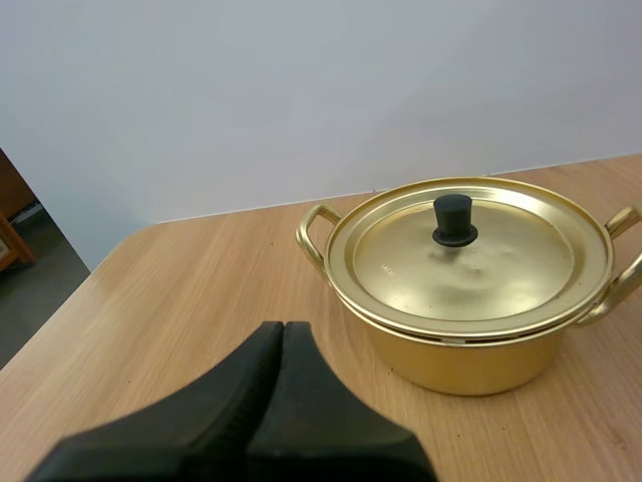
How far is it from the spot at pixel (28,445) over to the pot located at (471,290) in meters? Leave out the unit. 0.310
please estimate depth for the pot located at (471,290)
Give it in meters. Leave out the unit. 0.207
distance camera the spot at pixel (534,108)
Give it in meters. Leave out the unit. 0.422
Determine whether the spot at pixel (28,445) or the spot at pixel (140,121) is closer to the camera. spot at pixel (28,445)
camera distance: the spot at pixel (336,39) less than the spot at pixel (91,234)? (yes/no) yes
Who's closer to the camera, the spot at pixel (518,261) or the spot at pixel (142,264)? spot at pixel (518,261)
